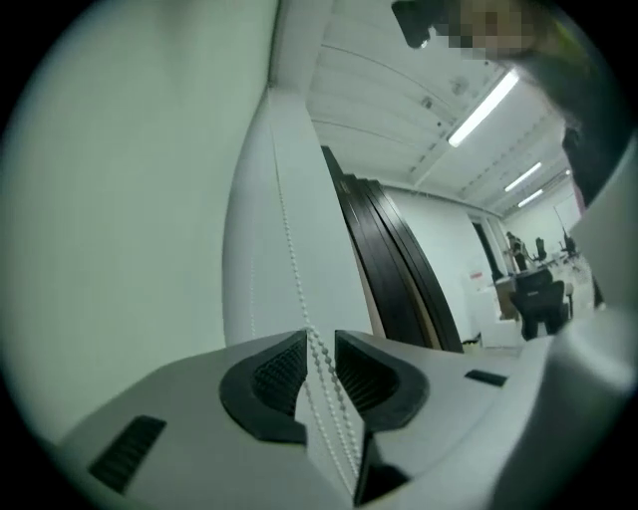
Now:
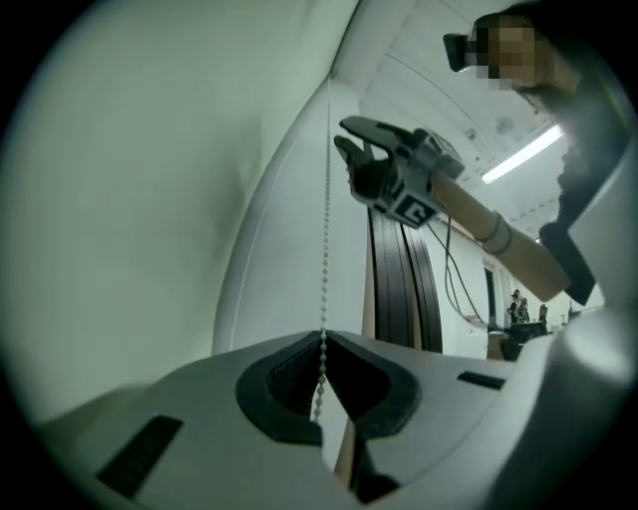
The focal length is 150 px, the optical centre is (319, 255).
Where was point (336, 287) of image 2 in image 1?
hidden
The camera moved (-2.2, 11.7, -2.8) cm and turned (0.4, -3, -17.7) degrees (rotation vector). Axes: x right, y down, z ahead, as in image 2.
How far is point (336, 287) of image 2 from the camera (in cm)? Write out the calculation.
In image 1: hidden, so can't triangulate
Estimated depth ~ 25.2 cm
